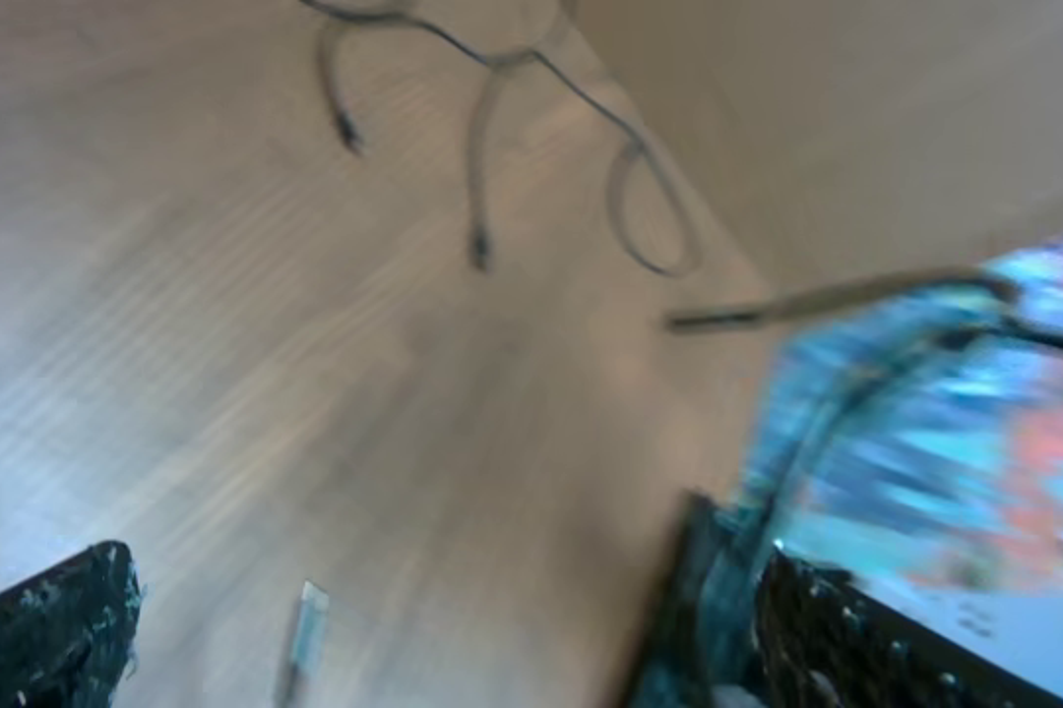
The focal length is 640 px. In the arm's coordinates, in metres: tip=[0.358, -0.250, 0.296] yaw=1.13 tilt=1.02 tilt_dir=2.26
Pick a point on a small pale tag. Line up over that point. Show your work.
Small pale tag: pixel (304, 628)
Going straight down, the gripper lands at: (107, 620)
Error right in the image: about 0.106 m
Error up in the image: about -0.001 m
Image right, in the arm's axes = (cos(yaw), sin(yaw)) = (cos(1.13), sin(1.13)) = (0.427, 0.904)
Image up, in the arm's axes = (-sin(yaw), cos(yaw)) = (-0.904, 0.427)
Move = error right * image right + error up * image up = 0.106 * (0.427, 0.904) + (-0.001) * (-0.904, 0.427) = (0.046, 0.095) m
New position = tip + move = (0.358, -0.250) + (0.046, 0.095) = (0.404, -0.155) m
Distance to move = sqrt(0.046^2 + 0.095^2) = 0.106 m
Lined up before moving (within 0.02 m)? 0.106 >= 0.02, so no
